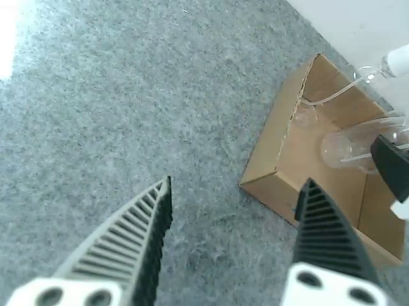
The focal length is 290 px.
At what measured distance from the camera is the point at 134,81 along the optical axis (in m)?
0.24

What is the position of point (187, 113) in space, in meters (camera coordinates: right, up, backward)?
(-0.016, 0.038, -0.259)

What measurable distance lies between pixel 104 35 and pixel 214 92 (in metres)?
0.11

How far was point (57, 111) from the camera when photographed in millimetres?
211

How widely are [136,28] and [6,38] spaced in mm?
103

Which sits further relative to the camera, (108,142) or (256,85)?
(256,85)

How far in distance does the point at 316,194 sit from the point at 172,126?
155 mm

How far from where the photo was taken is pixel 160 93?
0.829 ft

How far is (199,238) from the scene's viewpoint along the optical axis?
23.0cm

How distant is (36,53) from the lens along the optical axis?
222 mm

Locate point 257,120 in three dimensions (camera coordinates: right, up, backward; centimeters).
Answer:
(5.6, 3.7, -30.1)

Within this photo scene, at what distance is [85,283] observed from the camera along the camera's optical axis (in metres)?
0.07

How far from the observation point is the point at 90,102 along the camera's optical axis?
0.22 meters

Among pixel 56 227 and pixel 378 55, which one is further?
pixel 378 55

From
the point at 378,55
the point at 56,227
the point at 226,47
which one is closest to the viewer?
the point at 56,227

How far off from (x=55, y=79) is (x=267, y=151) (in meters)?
0.18

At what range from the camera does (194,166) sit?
0.25 m

